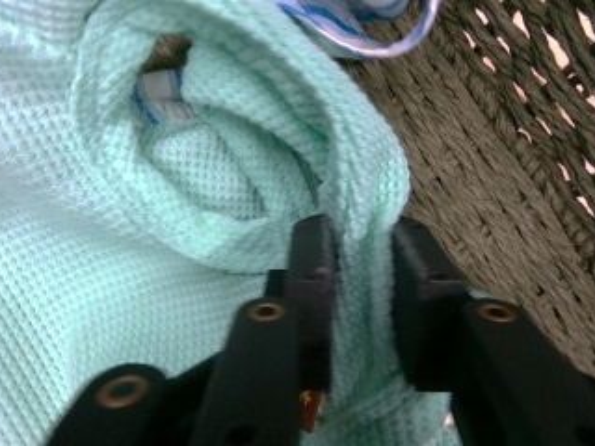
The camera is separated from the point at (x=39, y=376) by 10.0cm.
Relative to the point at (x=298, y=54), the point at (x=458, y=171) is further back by 3.8cm.
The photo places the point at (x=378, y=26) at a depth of 13.2cm.
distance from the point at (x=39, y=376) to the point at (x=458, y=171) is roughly 13.0cm
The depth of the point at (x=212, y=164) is 10.8cm.
